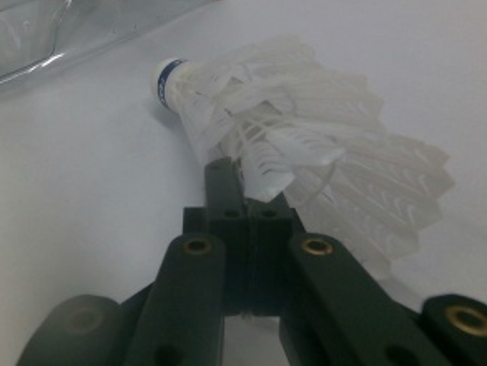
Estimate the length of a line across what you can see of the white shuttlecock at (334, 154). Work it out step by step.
True size ≈ 12.5 cm
Edge pixels: (181, 60), (437, 218)
Size in the image = √((437 − 181)² + (218 − 60)²) = 301 px
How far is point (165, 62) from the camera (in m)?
0.181
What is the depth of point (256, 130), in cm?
11.7
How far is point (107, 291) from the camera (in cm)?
12.7
